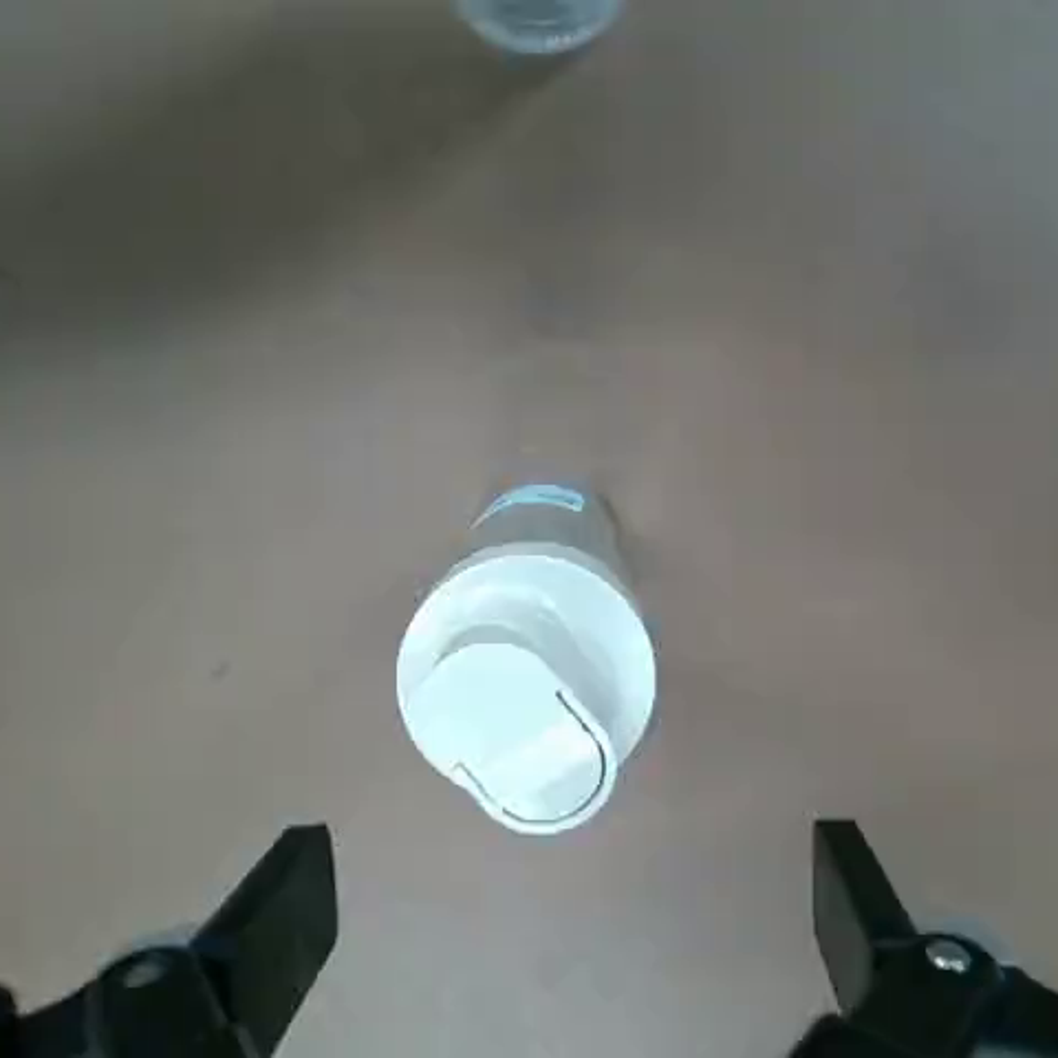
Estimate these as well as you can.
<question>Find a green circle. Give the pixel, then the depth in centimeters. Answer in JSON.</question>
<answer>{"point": null, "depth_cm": null}</answer>
